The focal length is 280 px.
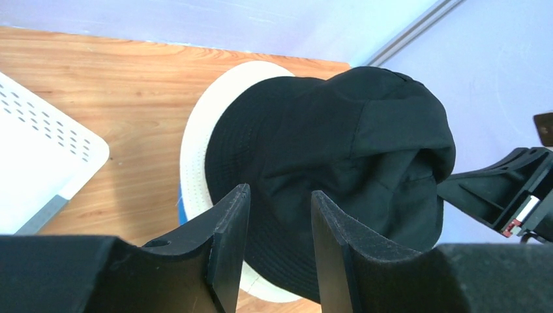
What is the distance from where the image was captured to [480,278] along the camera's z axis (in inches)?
1.27

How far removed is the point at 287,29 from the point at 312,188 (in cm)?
43.4

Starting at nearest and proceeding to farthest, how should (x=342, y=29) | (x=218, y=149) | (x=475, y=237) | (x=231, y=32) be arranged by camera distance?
1. (x=218, y=149)
2. (x=231, y=32)
3. (x=342, y=29)
4. (x=475, y=237)

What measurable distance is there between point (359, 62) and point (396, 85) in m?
0.64

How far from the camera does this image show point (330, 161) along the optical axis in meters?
0.18

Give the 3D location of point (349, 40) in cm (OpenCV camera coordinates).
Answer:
(16.1, -27.9, 66.1)

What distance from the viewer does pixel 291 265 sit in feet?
0.78

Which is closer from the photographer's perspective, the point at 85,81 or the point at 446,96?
the point at 85,81

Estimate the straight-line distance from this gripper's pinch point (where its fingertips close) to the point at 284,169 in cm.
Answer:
4.9

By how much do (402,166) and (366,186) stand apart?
0.03 metres

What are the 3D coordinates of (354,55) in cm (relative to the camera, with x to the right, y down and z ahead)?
(19.2, -27.4, 73.9)

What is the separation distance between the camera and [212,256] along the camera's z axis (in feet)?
0.24

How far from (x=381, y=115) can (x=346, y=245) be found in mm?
126

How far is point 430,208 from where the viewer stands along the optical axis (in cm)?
22.0

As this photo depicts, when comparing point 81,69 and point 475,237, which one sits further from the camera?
point 475,237

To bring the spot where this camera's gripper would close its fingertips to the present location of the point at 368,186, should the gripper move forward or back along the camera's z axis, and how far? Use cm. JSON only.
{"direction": "forward", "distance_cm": 4.2}

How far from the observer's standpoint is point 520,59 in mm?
555

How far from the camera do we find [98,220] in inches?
12.88

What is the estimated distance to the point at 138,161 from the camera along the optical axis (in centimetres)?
37.7

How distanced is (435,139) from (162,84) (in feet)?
1.31

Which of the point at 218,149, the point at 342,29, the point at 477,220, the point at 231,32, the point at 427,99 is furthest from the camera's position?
the point at 342,29

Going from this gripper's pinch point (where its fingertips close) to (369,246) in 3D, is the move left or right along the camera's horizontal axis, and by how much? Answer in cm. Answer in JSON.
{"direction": "right", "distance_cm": 2.4}

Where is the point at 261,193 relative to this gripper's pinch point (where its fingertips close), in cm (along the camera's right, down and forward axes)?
(-1.5, 0.8, 6.6)

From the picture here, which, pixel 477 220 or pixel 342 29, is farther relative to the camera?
pixel 342 29

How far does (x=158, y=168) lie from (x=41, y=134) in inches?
5.19

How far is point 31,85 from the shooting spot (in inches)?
13.44

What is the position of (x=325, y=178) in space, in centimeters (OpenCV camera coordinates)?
(3.1, 1.4, 20.0)
